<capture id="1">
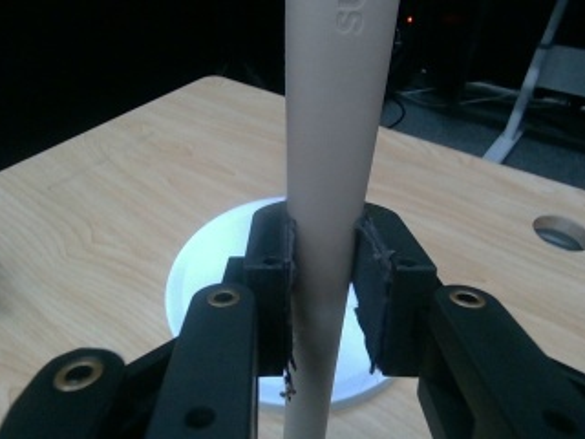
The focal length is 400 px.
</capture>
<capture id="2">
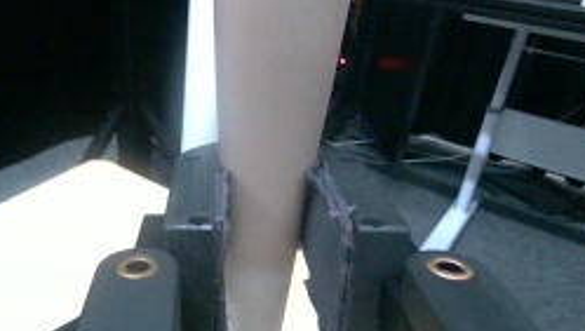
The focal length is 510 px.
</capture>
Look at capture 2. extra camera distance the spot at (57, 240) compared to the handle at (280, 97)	44 centimeters
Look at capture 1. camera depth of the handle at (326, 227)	9 centimeters
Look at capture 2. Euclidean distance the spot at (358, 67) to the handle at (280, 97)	216 centimeters
